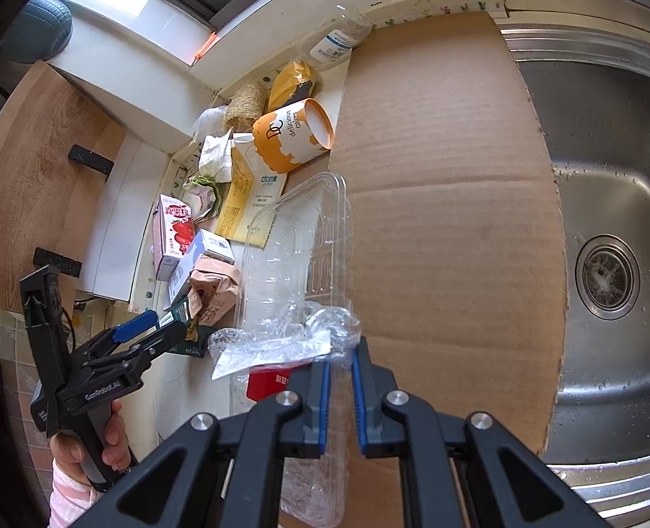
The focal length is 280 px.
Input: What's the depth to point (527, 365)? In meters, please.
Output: Around 0.104 meters.
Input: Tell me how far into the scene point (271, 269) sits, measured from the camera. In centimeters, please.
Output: 23.0 centimeters or so.
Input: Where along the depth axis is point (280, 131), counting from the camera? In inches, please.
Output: Its depth is about 7.9 inches.
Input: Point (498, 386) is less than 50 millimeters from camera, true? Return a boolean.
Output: false
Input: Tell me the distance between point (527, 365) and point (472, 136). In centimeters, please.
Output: Best guess: 14.5 centimeters.
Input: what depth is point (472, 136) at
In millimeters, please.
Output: About 151 millimeters from the camera.
